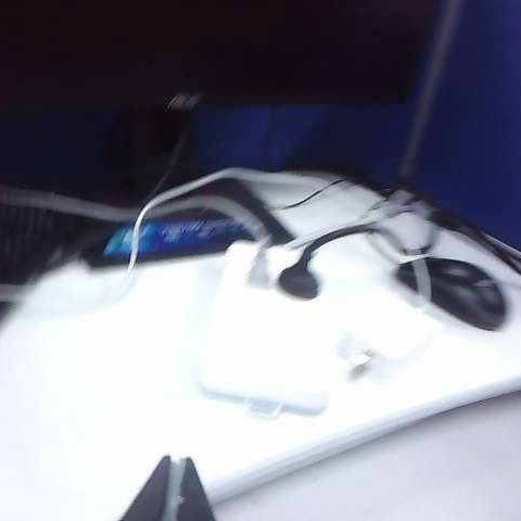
Tell me the sideways offset of the charger seen at (392, 335) relative to the end effector.
Options: right by 134mm | left by 134mm
Answer:
right by 134mm
Looking at the image, is the socket seen at (265, 342) situated on the gripper's left or right?
Options: left | right
Answer:
right
Report the distance the charger seen at (392, 335) lies ahead of the fingertips along the gripper's heading.
Options: 238mm | 162mm
Answer:
238mm
What distance is the socket seen at (265, 342) from the camera at?
Options: 351mm | 85mm | 172mm
Answer:
351mm
